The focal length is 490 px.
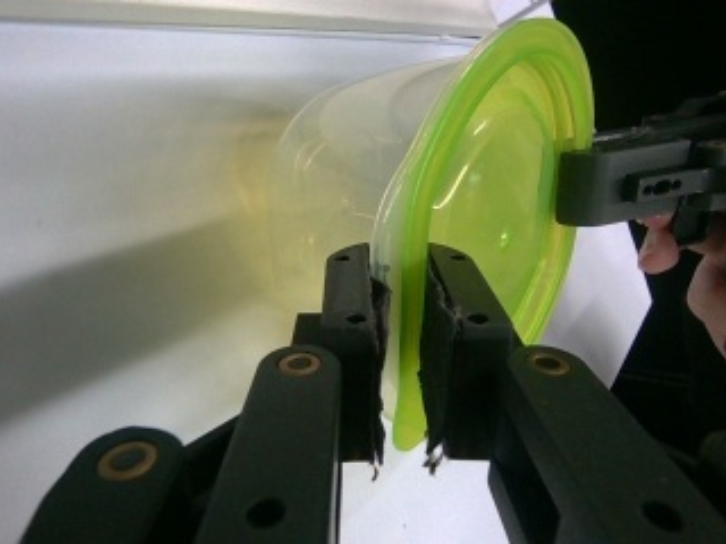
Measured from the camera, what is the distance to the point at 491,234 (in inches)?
6.31

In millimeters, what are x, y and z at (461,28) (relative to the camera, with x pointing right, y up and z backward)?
(54, 135, -274)

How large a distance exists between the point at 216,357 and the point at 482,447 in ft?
0.273

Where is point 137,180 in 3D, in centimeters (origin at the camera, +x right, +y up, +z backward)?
(-6.1, 2.5, -13.2)

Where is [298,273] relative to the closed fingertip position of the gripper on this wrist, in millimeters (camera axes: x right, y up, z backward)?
(-28, 7, -47)

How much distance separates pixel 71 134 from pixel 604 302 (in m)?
0.367

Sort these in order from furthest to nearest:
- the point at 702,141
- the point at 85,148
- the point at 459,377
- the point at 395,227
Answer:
the point at 702,141 → the point at 85,148 → the point at 395,227 → the point at 459,377

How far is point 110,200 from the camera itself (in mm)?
125

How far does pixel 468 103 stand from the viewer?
0.104m

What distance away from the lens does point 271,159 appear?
16.7 centimetres

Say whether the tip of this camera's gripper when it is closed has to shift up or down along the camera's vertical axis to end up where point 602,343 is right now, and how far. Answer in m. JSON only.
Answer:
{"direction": "down", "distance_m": 0.044}

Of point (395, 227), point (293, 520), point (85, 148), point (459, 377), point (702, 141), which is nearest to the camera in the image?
point (293, 520)

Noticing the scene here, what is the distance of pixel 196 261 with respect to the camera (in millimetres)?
140

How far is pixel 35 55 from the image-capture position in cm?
11.9

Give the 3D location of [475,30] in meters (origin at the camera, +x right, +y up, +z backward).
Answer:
(0.064, 0.139, -0.284)

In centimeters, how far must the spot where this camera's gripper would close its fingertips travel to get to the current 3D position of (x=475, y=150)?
5.5

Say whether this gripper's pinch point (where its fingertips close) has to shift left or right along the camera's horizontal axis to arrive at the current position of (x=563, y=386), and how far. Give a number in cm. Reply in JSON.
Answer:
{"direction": "right", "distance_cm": 2.0}

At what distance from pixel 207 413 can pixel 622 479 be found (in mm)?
108

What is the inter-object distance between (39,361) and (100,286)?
2.2 centimetres

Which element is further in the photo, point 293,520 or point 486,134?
point 486,134

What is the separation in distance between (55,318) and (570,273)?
313 mm

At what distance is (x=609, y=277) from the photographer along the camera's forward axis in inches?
15.66

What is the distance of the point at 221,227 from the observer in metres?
0.148

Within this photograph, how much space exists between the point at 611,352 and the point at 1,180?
1.236 feet

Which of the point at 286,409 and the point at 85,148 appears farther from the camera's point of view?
the point at 85,148

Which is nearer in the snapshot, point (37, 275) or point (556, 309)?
point (37, 275)

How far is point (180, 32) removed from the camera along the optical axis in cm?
15.2
